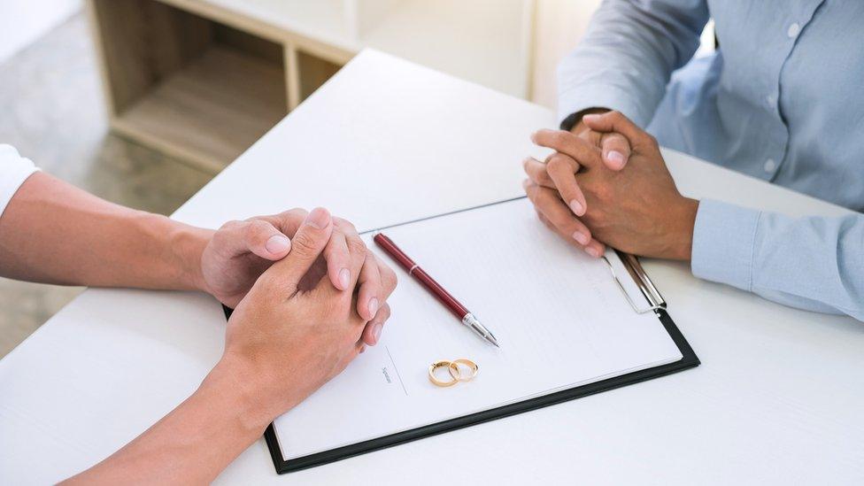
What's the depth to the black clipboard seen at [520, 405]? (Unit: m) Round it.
roughly 0.84 m
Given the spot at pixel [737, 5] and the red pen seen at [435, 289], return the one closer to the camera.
the red pen seen at [435, 289]
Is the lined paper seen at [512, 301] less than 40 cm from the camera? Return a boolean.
false
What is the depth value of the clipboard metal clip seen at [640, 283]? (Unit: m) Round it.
roughly 0.93 m
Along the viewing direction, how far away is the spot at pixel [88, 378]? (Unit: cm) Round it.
roughly 85 cm
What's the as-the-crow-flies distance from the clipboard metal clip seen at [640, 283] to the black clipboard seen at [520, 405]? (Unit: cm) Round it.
roughly 15 cm
